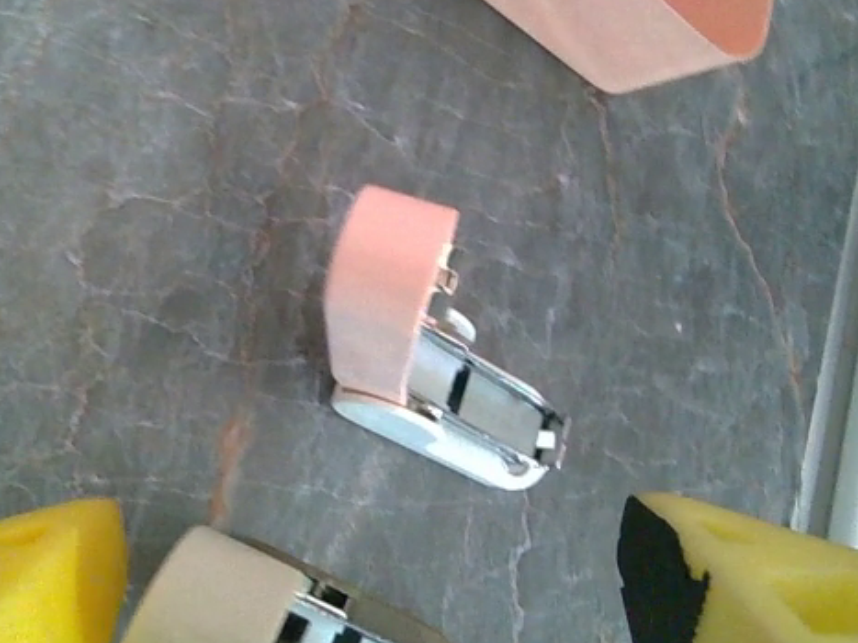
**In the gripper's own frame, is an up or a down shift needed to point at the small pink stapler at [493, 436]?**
In gripper coordinates, pointing straight at the small pink stapler at [493, 436] requires the gripper to move down.

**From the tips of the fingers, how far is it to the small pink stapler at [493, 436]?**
The fingertips are 8.2 centimetres from the small pink stapler at [493, 436].

